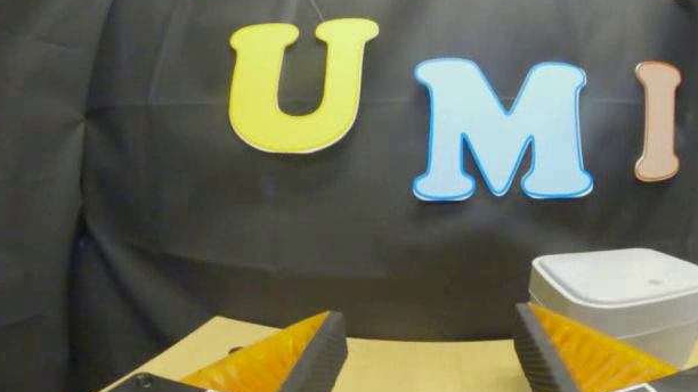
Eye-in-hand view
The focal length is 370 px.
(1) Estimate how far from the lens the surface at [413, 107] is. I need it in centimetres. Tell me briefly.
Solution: Approximately 47.8 cm.
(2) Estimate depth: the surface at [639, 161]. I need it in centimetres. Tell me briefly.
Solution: Somewhere near 40.6 cm.
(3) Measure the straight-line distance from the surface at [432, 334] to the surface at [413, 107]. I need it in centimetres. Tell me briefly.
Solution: Around 38.9 cm.
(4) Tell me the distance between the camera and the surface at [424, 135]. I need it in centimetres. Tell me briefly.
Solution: It's 48.1 cm away.
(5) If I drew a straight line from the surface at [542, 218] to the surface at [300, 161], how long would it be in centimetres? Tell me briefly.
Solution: roughly 35.4 cm
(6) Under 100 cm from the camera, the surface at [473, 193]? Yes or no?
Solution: yes
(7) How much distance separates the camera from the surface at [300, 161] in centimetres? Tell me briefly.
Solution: 51.6 cm or so.
